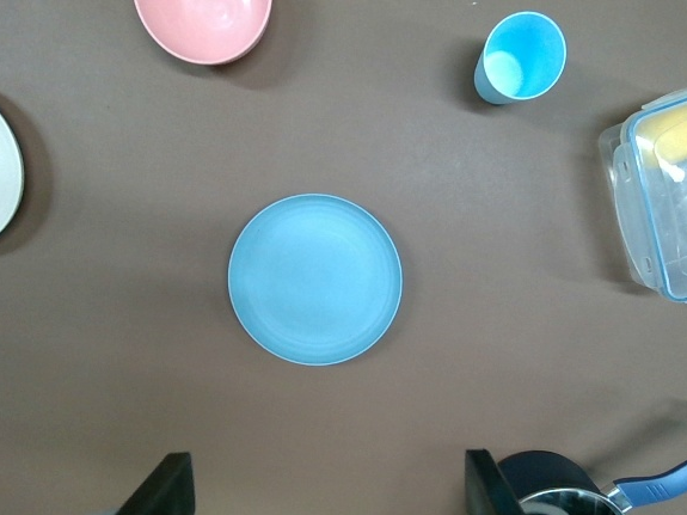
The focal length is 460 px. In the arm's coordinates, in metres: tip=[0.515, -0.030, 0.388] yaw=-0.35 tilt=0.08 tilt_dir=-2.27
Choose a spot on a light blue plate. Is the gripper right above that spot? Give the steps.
Light blue plate: at (316, 279)
Spot straight below the gripper: (357, 276)
Error right in the picture ≈ -0.049 m
Error up in the picture ≈ -0.003 m
Picture right, in the arm's axes = (cos(yaw), sin(yaw)) = (cos(-0.35), sin(-0.35)) = (0.939, -0.343)
Picture up, in the arm's axes = (-sin(yaw), cos(yaw)) = (0.343, 0.939)
Move = error right * picture right + error up * picture up = -0.049 * (0.939, -0.343) + (-0.003) * (0.343, 0.939) = (-0.047, 0.014) m
Goal = tip + move = (0.515, -0.030) + (-0.047, 0.014) = (0.468, -0.016) m
Distance to move = sqrt((-0.047)^2 + 0.014^2) = 0.049 m
Lined up (within 0.02 m)? 0.049 >= 0.02, so no
